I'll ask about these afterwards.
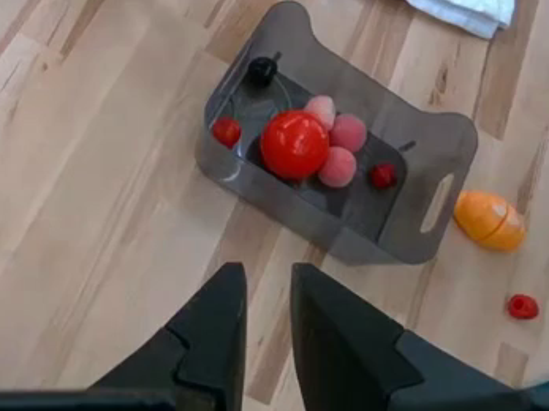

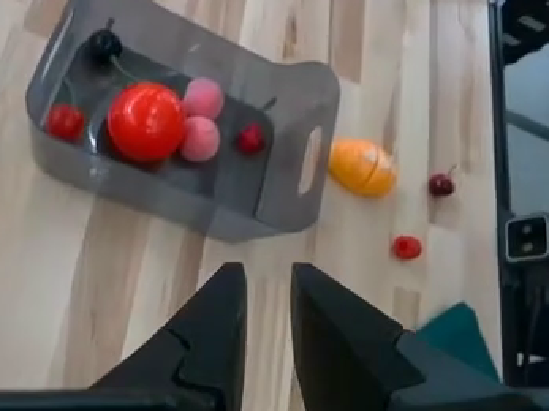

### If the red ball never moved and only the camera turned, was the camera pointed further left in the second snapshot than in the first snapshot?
no

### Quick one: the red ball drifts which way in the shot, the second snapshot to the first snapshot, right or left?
right

